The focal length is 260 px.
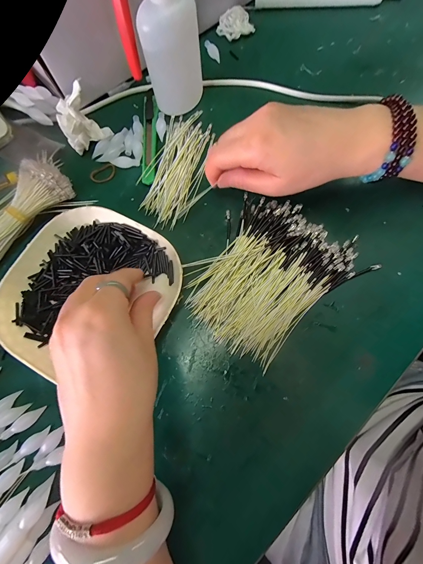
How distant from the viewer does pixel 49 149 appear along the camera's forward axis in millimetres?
275

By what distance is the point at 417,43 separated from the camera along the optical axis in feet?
0.98

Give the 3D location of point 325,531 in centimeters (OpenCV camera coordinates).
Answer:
(12.8, 27.9, 29.2)

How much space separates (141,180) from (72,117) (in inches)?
3.66

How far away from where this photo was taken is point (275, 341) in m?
0.21

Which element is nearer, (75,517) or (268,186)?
(75,517)

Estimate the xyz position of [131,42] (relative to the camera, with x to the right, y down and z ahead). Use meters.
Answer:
(-0.072, -0.216, 0.234)

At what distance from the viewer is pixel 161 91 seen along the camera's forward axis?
0.846 ft

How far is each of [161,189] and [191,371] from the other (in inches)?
6.84

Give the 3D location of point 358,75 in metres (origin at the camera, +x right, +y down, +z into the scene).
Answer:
(0.164, -0.230, 0.290)

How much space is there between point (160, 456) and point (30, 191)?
0.821 ft

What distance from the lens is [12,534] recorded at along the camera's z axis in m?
0.17

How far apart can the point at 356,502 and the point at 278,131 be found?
35.8 cm

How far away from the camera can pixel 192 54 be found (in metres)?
0.25

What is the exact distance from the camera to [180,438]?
201 mm

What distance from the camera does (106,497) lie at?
0.13m

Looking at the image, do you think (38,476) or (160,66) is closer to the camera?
(38,476)

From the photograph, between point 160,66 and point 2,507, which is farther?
point 160,66

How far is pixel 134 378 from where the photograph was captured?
0.15 metres

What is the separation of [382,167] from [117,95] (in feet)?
0.93

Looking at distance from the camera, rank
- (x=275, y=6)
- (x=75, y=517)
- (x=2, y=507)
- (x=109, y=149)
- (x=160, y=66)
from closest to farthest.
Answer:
1. (x=75, y=517)
2. (x=2, y=507)
3. (x=160, y=66)
4. (x=109, y=149)
5. (x=275, y=6)

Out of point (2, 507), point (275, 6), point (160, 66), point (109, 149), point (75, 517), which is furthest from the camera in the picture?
point (275, 6)

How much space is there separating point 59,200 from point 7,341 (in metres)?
0.13
